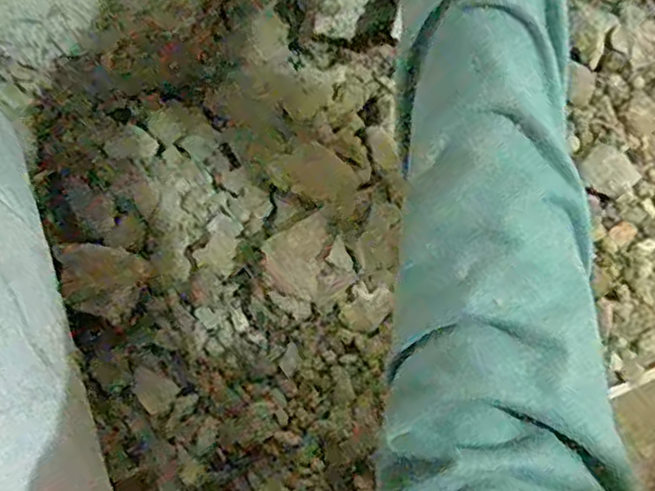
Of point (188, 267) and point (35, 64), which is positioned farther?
point (188, 267)

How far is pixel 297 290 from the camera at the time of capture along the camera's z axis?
57.6 cm

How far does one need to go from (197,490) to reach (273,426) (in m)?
0.08

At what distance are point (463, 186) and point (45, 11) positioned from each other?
1.124ft

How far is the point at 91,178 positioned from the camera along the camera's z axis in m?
0.61

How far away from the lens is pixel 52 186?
0.60 m

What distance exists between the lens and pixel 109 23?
48.9 centimetres

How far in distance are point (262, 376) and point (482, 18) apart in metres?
0.40

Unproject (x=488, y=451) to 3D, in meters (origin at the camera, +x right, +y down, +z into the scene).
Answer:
(0.059, 0.075, 0.246)

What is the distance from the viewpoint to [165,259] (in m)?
0.60

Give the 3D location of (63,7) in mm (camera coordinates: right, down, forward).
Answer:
(-181, -163, 454)

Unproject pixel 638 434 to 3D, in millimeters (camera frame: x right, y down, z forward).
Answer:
(269, 164, 588)

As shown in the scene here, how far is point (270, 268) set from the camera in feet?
1.88

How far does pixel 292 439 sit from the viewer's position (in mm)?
555

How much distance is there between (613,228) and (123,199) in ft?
1.46

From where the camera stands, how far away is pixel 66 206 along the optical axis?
59.8 cm

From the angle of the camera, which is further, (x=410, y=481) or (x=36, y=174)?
(x=36, y=174)

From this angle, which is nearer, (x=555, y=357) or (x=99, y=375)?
(x=555, y=357)

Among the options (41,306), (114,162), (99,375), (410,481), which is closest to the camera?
(410,481)

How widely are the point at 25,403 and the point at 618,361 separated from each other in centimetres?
47.7

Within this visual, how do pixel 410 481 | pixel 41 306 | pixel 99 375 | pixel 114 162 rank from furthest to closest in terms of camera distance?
pixel 114 162, pixel 99 375, pixel 41 306, pixel 410 481

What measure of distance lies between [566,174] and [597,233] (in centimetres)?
38.0

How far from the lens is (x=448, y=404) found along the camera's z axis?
25.2cm
